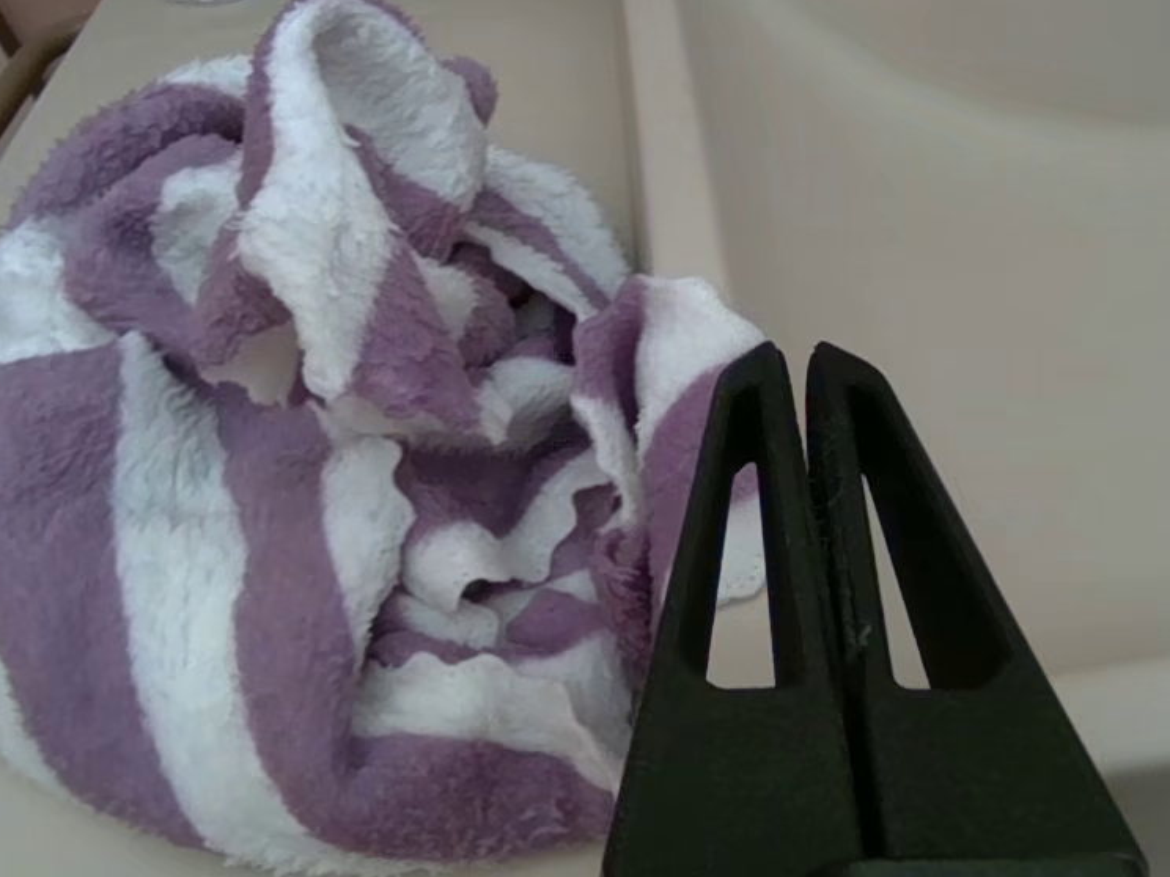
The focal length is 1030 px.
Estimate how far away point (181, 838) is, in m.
0.17
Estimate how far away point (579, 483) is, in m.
0.20
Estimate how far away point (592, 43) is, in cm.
38.3
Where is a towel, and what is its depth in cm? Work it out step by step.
Pixel: (296, 475)
Endpoints: (202, 847), (452, 59)
Span in the image = √((452 - 202)² + (847 - 59)²) = 827 px
True span ≈ 14.6 cm
Distance = focal length × true span / span in the image = 1030 × 14.6 / 827 = 18.2 cm
